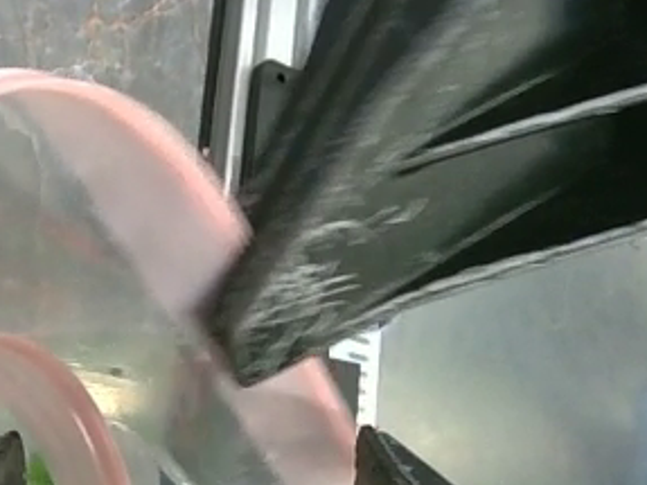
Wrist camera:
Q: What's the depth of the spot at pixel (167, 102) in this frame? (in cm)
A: 49.5 cm
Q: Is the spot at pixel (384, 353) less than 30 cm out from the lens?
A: no
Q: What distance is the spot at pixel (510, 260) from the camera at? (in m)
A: 0.140 m
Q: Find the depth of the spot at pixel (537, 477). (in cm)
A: 65.3 cm
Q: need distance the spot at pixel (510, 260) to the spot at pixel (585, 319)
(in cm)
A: 61.5 cm
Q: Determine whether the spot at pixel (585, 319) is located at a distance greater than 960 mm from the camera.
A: no
